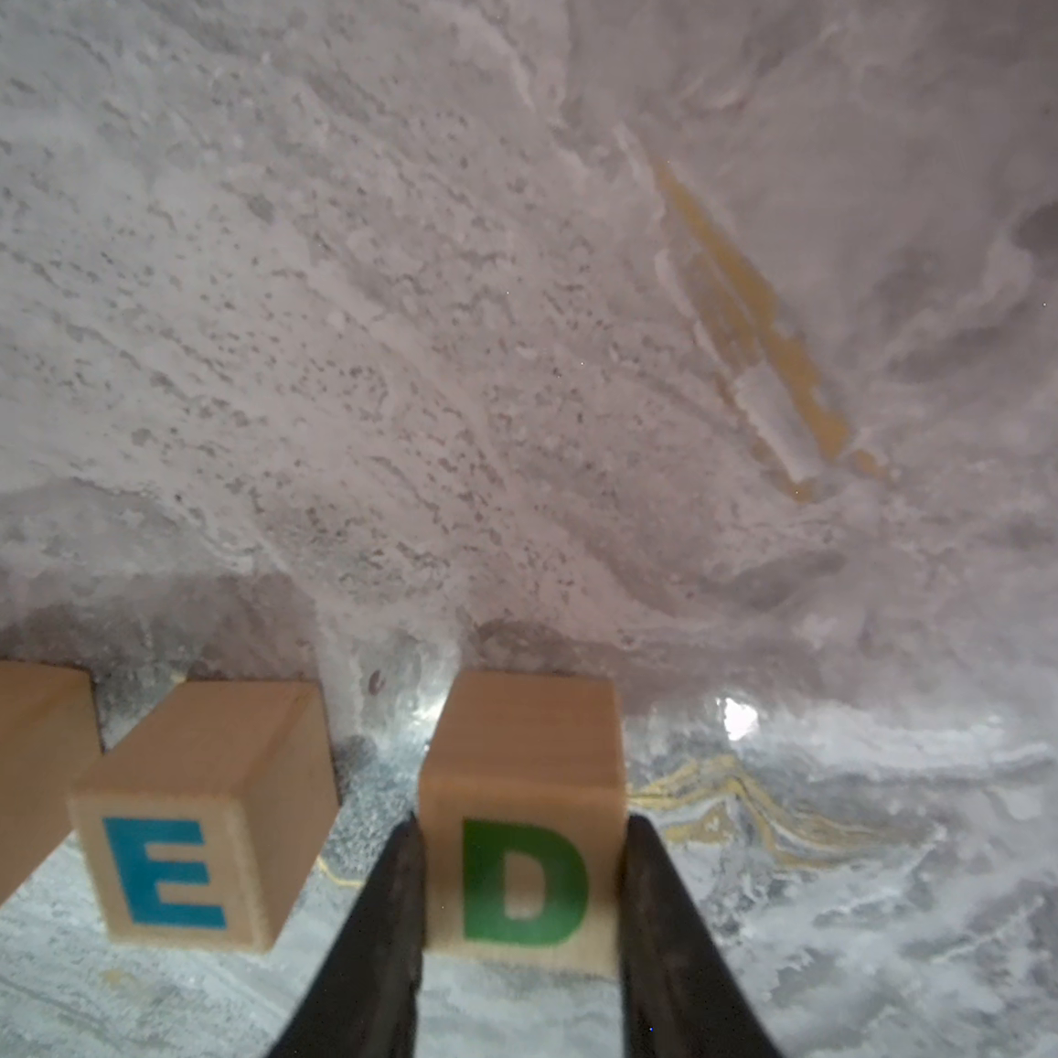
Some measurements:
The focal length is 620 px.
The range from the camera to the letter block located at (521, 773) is 8.7cm.
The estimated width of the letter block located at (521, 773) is 2.9cm.
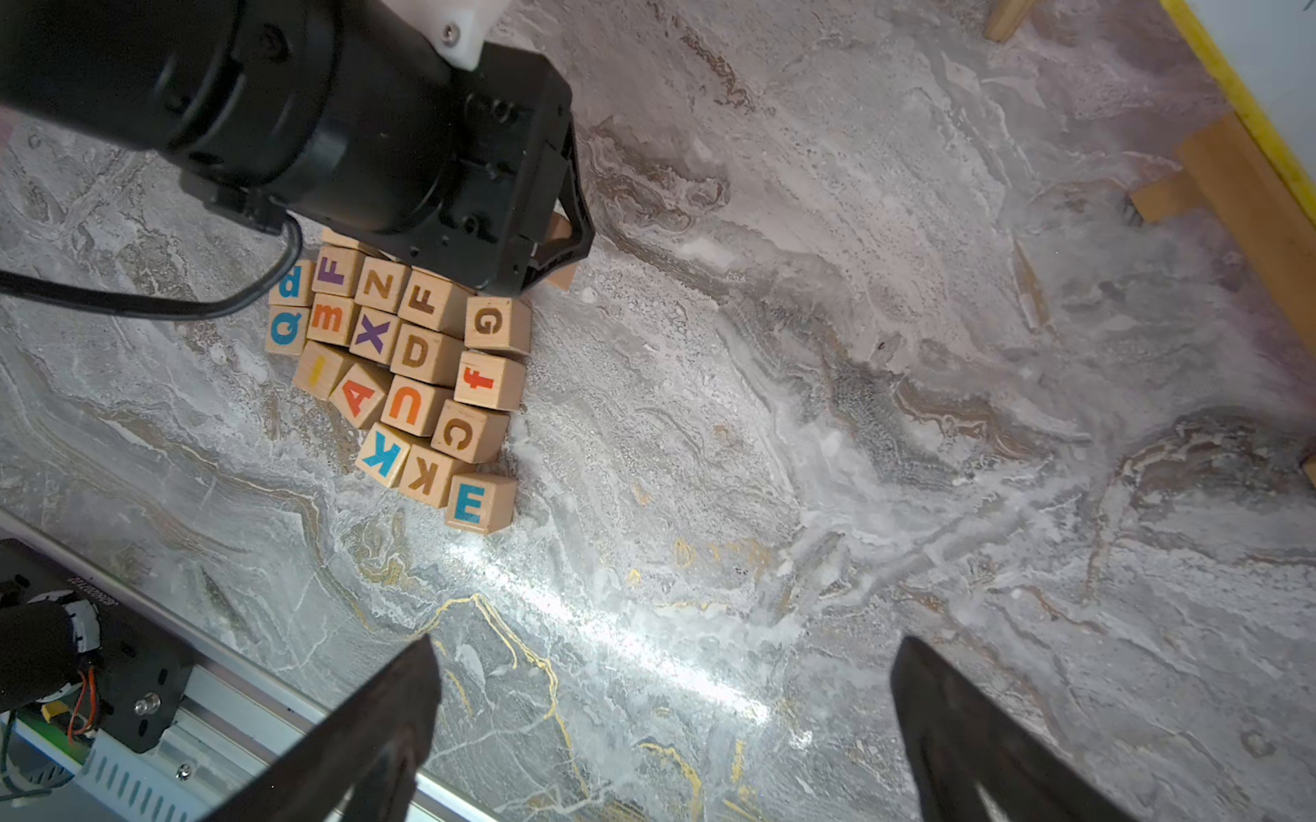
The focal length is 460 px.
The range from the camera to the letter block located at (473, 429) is 28.0cm.
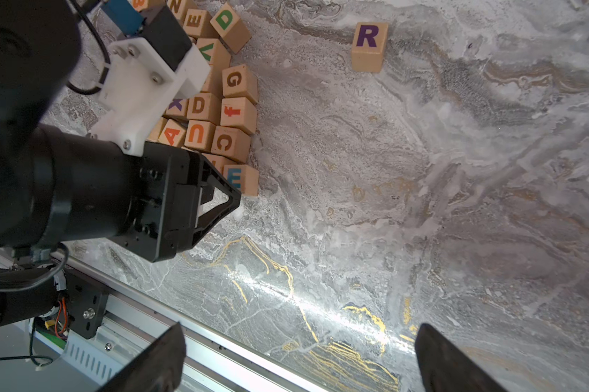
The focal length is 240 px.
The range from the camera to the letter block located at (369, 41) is 22.3cm.
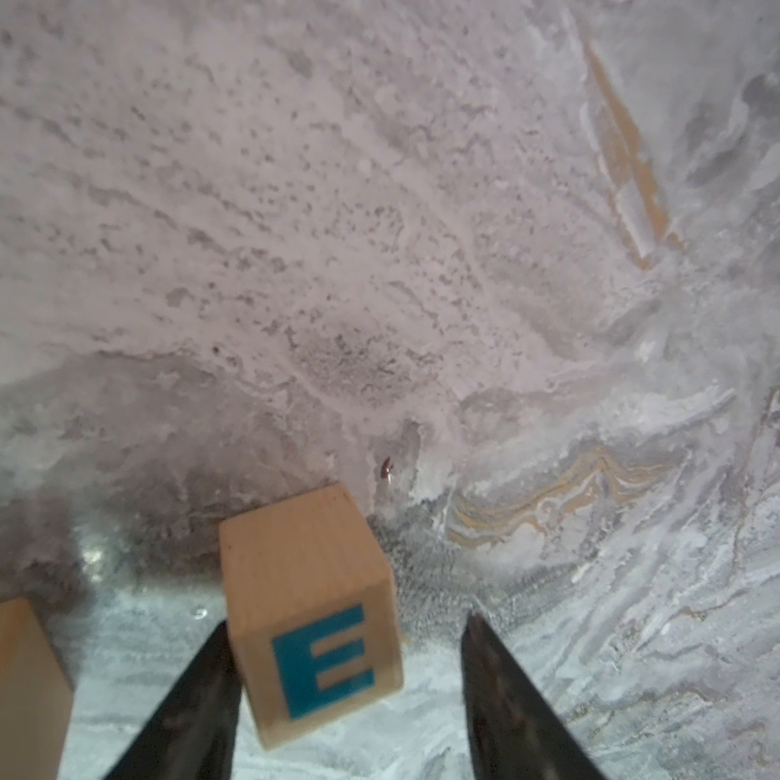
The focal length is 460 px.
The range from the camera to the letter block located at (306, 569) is 8.3cm.
